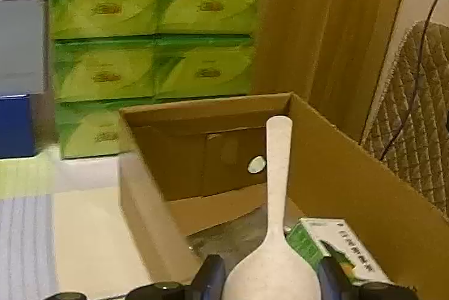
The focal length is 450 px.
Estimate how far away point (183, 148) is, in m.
0.502
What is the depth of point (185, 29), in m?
0.545
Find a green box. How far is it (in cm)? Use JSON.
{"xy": [192, 66], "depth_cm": 57.2}
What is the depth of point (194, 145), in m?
0.508
